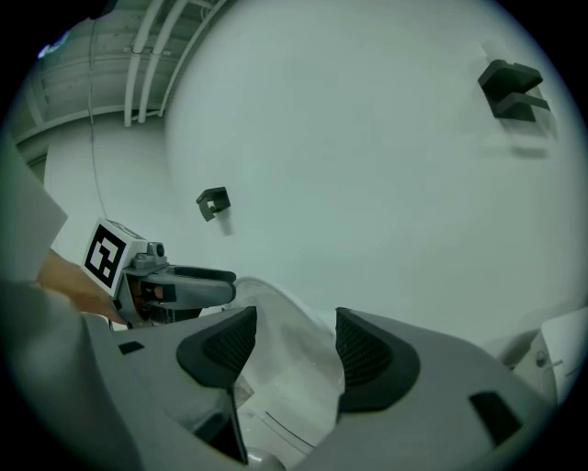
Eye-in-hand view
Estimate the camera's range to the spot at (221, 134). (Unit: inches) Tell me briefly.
Approximately 21.1 in.
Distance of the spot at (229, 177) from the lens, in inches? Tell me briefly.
Roughly 23.3 in.
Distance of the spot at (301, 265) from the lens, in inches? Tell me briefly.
It's roughly 20.0 in from the lens.
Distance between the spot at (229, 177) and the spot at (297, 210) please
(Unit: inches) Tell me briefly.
Around 15.7 in, point to point.
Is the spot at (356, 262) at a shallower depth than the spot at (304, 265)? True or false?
true
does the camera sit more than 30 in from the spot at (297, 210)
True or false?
false
